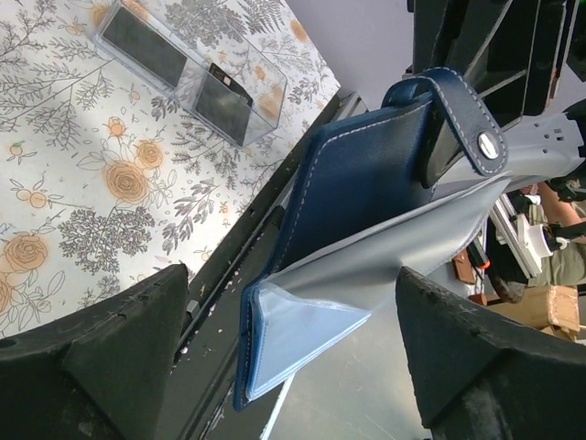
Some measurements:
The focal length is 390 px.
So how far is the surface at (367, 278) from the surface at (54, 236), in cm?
26.9
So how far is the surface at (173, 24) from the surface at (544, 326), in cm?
310.7
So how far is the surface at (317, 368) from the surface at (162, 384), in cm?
37.1
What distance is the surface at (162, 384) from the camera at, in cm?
12.4
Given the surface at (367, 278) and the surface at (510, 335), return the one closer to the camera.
surface at (510, 335)
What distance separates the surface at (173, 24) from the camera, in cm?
47.0
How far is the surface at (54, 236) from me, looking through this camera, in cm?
30.5
